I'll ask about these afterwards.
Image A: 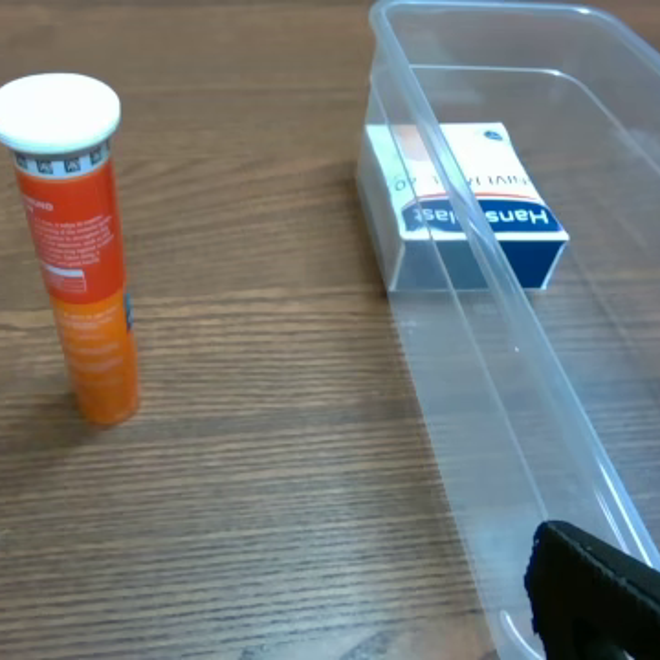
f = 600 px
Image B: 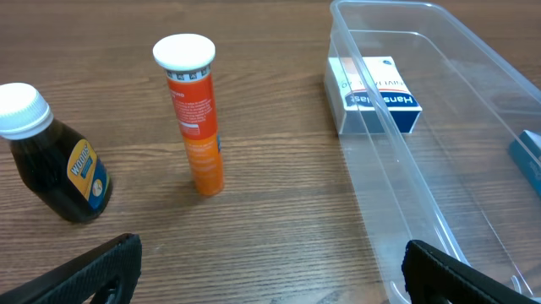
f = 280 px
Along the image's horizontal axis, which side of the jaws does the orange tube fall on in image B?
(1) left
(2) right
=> (1)
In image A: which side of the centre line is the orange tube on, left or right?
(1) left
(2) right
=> (1)
